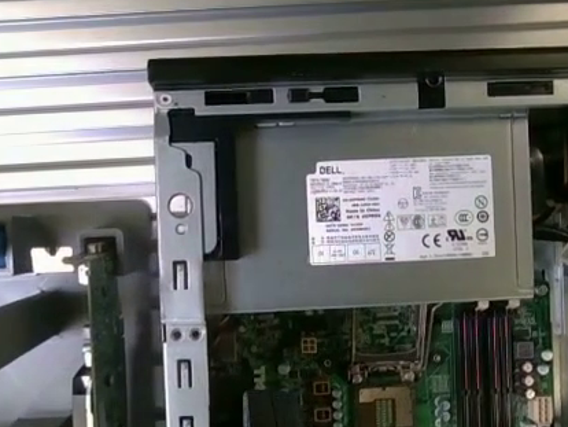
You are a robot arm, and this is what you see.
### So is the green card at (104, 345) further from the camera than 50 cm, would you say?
no

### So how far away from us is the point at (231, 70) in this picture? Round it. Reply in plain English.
Around 21 cm.

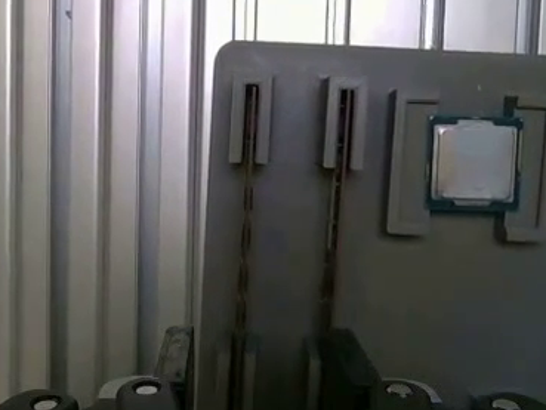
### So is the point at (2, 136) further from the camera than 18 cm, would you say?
yes

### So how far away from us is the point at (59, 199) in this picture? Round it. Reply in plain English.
Around 25 cm.

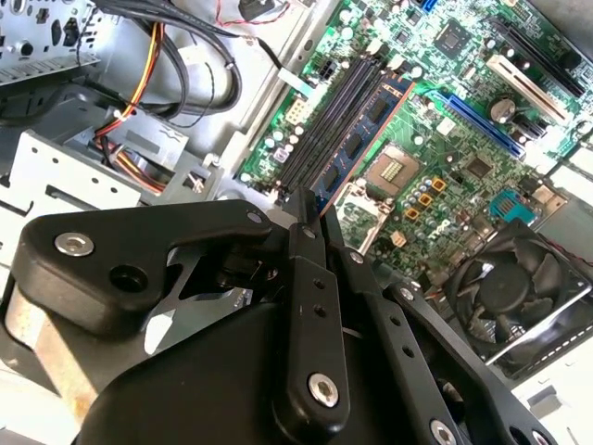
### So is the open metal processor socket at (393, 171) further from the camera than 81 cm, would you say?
no

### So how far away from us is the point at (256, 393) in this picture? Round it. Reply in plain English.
Around 6 cm.

